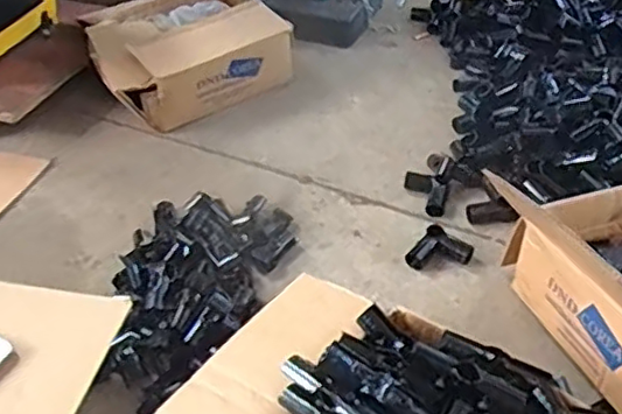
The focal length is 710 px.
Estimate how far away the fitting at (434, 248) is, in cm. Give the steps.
Opposite edges: (404, 255), (473, 254)
Actual size ≈ 11.0 cm
Size in the image = √((473 − 404)² + (255 − 254)²) = 69 px
Depth = focal length × actual size / size in the image = 710 × 11.0 / 69 = 113.2 cm
